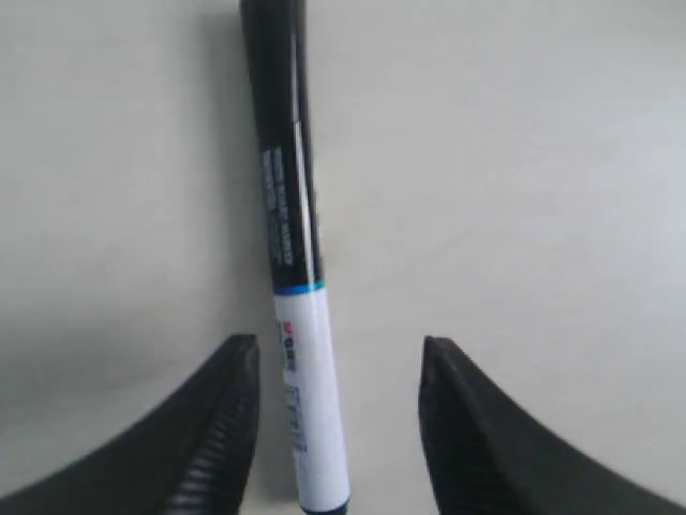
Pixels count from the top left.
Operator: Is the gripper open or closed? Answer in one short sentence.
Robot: The gripper is open.
Operator: Am I right that the surface at (483,476) is closer to the camera than the surface at (530,246), or not?
Robot: yes
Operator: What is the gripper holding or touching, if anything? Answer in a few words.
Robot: Nothing
Operator: Can you tell me whether the marker at (295,267) or the surface at (608,442) is closer to the camera?
Robot: The marker at (295,267).
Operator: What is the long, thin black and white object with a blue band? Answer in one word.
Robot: Marker
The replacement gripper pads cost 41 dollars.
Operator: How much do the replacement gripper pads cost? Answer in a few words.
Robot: 41 dollars
